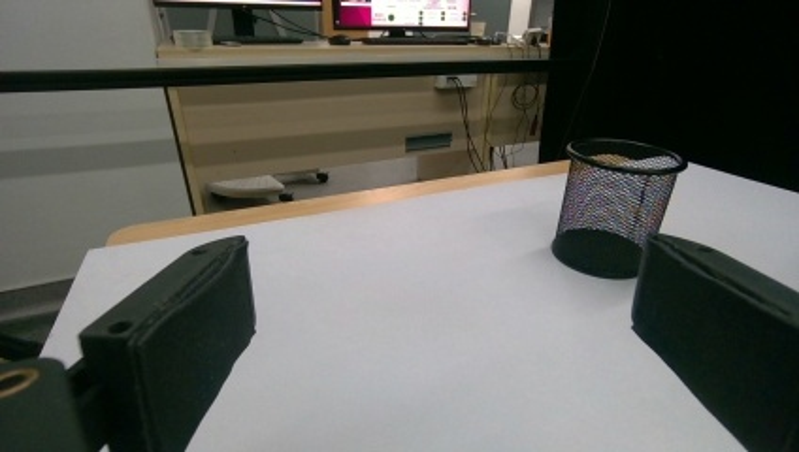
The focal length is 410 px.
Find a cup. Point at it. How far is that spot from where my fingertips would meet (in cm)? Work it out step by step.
Where the fingertips would meet: pixel (435, 253), depth ~ 11.4 cm
Cup: pixel (622, 172), depth ~ 30.2 cm
Ahead = object depth - fingertip depth = 30.2 - 11.4 = 18.8 cm
Right of the fingertips ~ 15.5 cm
Down from the fingertips ~ -4.7 cm
Straight-line distance = sqrt(ahead**2 + right**2 + down**2) = sqrt(18.8**2 + 15.5**2 + (-4.7)**2) = 24.8 cm
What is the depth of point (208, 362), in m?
0.074
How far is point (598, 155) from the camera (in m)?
0.364
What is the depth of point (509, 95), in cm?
172.5
